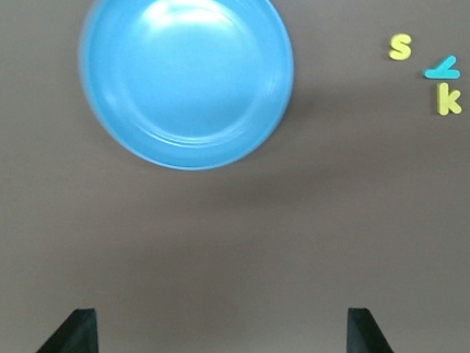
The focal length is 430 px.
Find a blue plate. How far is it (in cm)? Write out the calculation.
Pixel: (187, 57)
Edges: (81, 62), (292, 62)
Span in pixels = 292 - 81 = 211 px
True span: about 19.8 cm
Distance = focal length * true span / span in pixels = 430 * 19.8 / 211 = 40.4 cm
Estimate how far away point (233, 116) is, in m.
0.427
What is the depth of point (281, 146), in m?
0.445
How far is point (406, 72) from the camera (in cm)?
42.3
